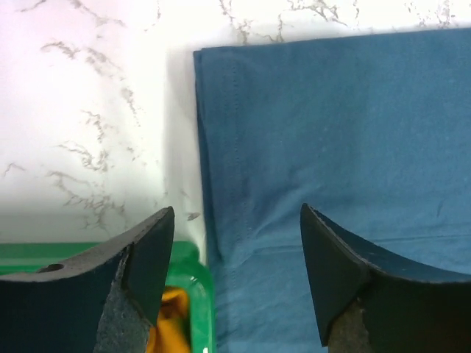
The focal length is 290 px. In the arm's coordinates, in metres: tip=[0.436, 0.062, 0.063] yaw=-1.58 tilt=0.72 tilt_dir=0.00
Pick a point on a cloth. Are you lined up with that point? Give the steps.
Cloth: pixel (350, 126)
Spot straight below the gripper: (238, 194)
Offset right in the image ≈ 0.073 m
Offset up in the image ≈ 0.045 m
Image right, in the arm's axes = (cos(yaw), sin(yaw)) = (cos(-1.58), sin(-1.58)) = (-0.009, -1.000)
Image up, in the arm's axes = (-sin(yaw), cos(yaw)) = (1.000, -0.009)
Move = offset right × image right + offset up × image up = 0.073 × (-0.009, -1.000) + 0.045 × (1.000, -0.009) = (0.044, -0.073) m
New position = tip + move = (0.436, 0.062) + (0.044, -0.073) = (0.480, -0.011) m
Distance to move = √(0.044² + (-0.073)²) = 0.085 m
Lined up (within 0.02 m)? 0.085 ≥ 0.02, so no
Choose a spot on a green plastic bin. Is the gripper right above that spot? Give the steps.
Green plastic bin: pixel (188, 275)
Spot straight below the gripper: (238, 194)
Offset right in the image ≈ -0.023 m
Offset up in the image ≈ -0.026 m
Image right, in the arm's axes = (cos(yaw), sin(yaw)) = (cos(-1.58), sin(-1.58)) = (-0.009, -1.000)
Image up, in the arm's axes = (-sin(yaw), cos(yaw)) = (1.000, -0.009)
Move = offset right × image right + offset up × image up = -0.023 × (-0.009, -1.000) + (-0.026) × (1.000, -0.009) = (-0.026, 0.023) m
New position = tip + move = (0.436, 0.062) + (-0.026, 0.023) = (0.410, 0.085) m
Distance to move = √((-0.026)² + 0.023²) = 0.035 m
Lined up (within 0.02 m)? 0.035 ≥ 0.02, so no
